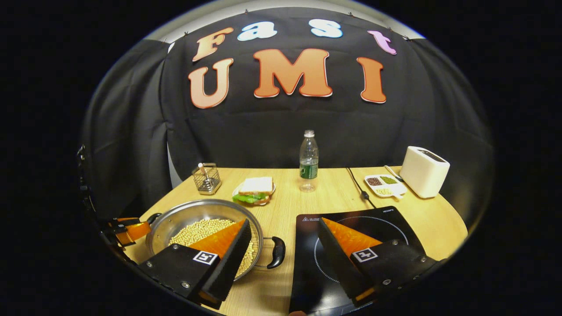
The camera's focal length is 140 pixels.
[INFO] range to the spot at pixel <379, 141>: 59 centimeters
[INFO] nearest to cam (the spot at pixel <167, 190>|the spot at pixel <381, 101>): the spot at pixel <381, 101>
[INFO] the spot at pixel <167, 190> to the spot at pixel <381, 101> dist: 136 centimeters
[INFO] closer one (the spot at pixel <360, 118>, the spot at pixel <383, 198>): the spot at pixel <383, 198>
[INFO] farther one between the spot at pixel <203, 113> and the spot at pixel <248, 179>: the spot at pixel <203, 113>
